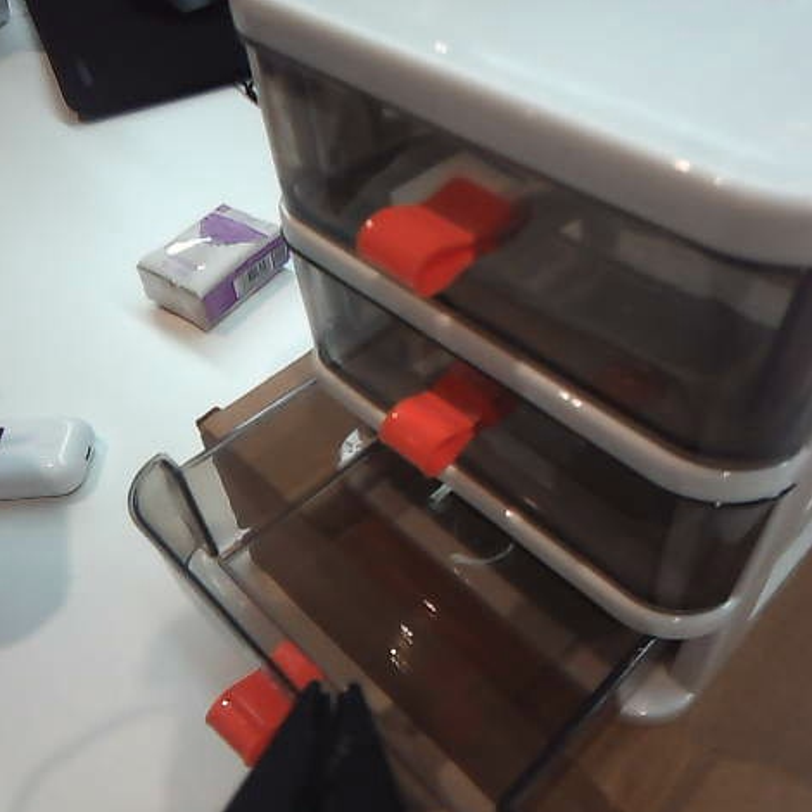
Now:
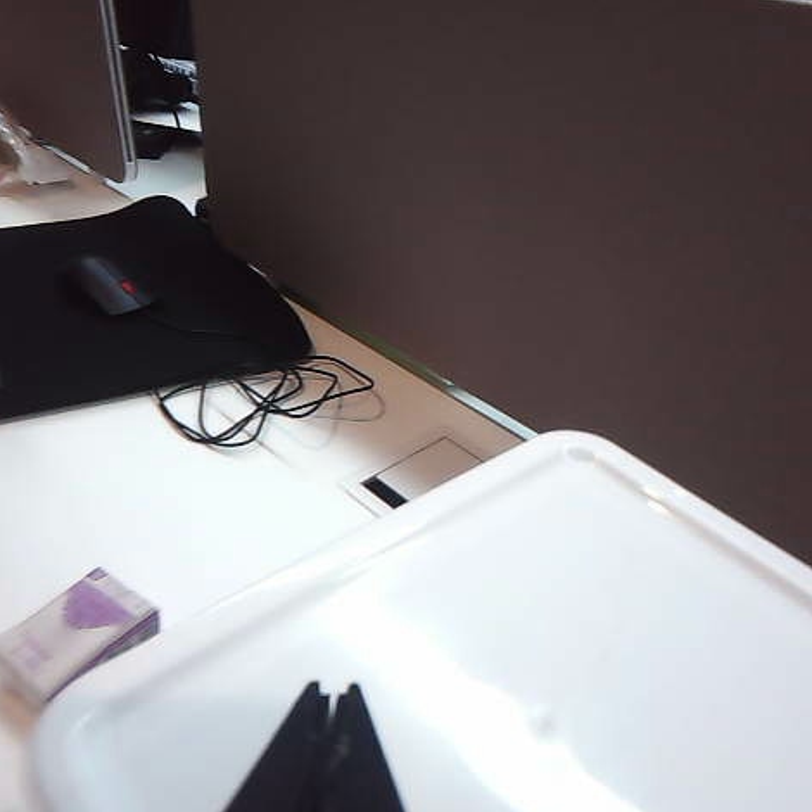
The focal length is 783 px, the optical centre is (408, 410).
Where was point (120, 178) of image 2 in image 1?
out of view
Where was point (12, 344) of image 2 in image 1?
[94, 49]
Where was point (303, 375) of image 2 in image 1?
hidden
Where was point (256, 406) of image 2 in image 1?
hidden
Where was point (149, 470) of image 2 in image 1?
[250, 143]
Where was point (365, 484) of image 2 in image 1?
hidden
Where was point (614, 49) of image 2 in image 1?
out of view
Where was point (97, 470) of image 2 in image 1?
[201, 147]
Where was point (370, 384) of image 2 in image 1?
hidden
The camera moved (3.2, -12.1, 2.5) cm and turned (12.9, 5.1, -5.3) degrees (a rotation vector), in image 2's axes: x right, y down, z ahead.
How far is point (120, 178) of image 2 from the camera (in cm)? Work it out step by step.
Same point in image 1: out of view, so can't triangulate
Depth ≈ 100.0 cm
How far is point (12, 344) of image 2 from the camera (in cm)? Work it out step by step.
Same point in image 1: (94, 49)
Lens distortion: small
Without the rotation = (94, 49) rotated by (-12.9, -5.1, 5.3) degrees = (64, 208)
Disparity in y = 208 − 344 = -136 px
Pixels from centre = 208 − 410 = -202 px
Depth = (focal length × move down − pixels from centre × move ahead) ÷ disparity = (783 × (-12.1) − (-202) × 2.5) ÷ (-136) = (-9474.3 − (-505)) ÷ (-136) = -8969.3 ÷ (-136) = 66.0 cm
